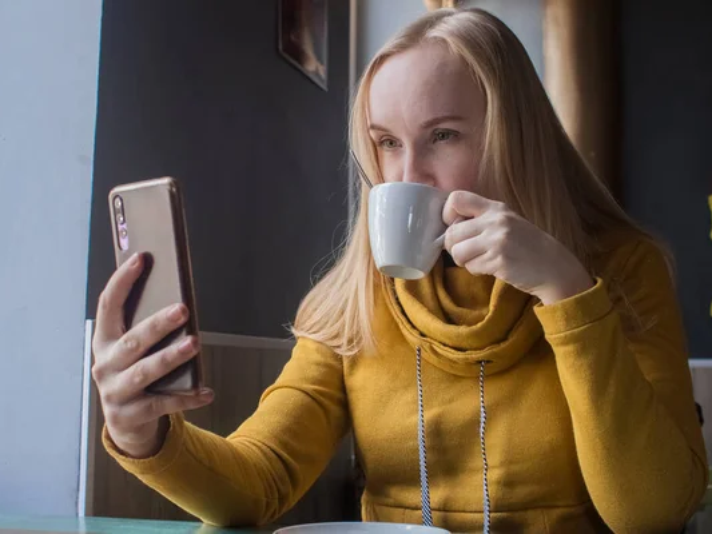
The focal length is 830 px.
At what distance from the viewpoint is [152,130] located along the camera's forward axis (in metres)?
1.32

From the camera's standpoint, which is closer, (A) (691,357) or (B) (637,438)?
(B) (637,438)

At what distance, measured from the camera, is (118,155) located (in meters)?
1.23

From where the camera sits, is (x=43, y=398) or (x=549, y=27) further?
(x=549, y=27)

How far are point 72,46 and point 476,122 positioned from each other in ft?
2.01

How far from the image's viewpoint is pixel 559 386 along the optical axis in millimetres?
997

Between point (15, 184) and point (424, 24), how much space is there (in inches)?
25.0

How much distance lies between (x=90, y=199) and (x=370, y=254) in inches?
15.8

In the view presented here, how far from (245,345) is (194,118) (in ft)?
1.38

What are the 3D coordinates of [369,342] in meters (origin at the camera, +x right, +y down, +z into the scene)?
(0.02, 0.10, 1.10)

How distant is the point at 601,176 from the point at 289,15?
107cm

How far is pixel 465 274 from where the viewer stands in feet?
3.60

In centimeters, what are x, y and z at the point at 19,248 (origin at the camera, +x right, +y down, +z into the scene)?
(-49, -3, 120)

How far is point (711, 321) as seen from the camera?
8.00 feet

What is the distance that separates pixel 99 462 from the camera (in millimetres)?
1140

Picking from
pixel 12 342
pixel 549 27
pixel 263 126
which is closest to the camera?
pixel 12 342

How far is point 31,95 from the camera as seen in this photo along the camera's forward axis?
4.02 feet

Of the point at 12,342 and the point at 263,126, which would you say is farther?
the point at 263,126

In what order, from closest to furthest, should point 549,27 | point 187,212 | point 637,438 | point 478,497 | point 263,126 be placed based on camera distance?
point 637,438 < point 478,497 < point 187,212 < point 263,126 < point 549,27

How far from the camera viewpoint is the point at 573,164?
44.8 inches

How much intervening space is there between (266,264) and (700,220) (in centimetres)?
146

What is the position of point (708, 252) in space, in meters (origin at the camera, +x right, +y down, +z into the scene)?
(1.06, -0.04, 2.47)

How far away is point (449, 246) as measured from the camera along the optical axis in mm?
814
